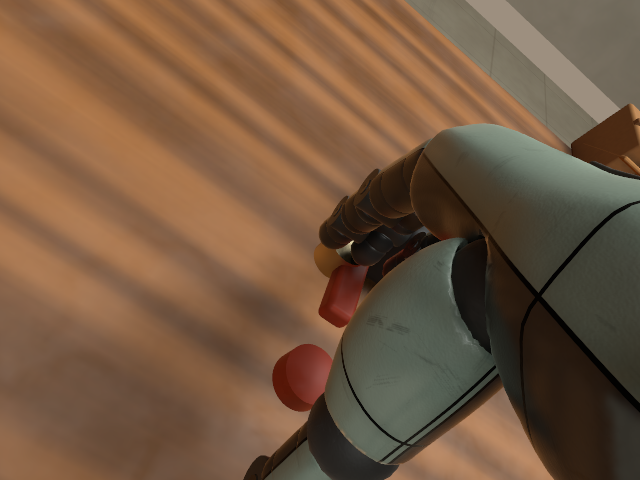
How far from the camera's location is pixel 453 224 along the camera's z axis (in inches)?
4.10

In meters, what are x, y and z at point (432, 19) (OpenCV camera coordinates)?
(0.593, -1.162, 2.681)

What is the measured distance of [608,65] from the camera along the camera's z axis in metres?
3.711

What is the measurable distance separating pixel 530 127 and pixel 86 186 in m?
0.512

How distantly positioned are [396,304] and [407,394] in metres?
0.016

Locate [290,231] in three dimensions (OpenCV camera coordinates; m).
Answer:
(-0.018, -0.005, 0.304)

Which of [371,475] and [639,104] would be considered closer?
[371,475]

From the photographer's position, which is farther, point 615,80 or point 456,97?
point 615,80

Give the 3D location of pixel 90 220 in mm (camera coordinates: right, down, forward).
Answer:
(-107, -9, 238)

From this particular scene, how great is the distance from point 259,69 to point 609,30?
13.221 feet

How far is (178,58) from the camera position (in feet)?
1.059

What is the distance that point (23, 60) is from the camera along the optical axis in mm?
259

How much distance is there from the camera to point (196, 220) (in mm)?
271

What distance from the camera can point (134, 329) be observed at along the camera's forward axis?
0.224 metres

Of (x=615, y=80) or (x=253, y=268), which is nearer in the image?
(x=253, y=268)

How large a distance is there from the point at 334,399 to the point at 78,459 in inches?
5.32

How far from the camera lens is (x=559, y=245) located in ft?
0.232

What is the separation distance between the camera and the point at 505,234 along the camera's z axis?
3.21 inches

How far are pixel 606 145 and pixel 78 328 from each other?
0.576 meters

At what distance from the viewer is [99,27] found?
298mm

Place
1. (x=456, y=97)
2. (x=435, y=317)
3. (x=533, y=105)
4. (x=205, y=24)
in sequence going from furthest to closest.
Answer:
1. (x=533, y=105)
2. (x=456, y=97)
3. (x=205, y=24)
4. (x=435, y=317)

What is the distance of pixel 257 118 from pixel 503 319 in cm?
28.7

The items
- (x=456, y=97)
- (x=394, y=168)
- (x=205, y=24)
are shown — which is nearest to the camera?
(x=394, y=168)
